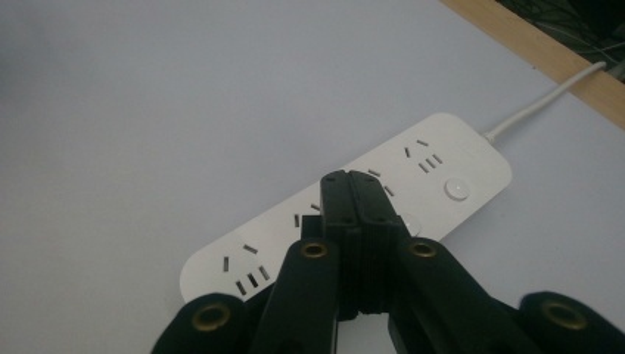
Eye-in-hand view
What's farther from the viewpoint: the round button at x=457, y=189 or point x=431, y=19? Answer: Point x=431, y=19.
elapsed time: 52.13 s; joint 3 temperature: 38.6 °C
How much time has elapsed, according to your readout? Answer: 52.13 s
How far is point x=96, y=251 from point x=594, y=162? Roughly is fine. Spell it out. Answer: Thirty-six centimetres.
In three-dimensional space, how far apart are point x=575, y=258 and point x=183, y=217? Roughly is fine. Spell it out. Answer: Twenty-six centimetres.
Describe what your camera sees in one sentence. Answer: A black gripper is held over a white power strip with several sockets, whose white cable runs off past the wooden edge of a pale surface.
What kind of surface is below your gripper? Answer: A plain, pale surface with a wooden edge
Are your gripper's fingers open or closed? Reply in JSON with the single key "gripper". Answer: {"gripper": "closed"}
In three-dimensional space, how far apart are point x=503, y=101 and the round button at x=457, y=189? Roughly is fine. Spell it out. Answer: Fourteen centimetres.
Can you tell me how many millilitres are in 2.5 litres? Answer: 2500 millilitres
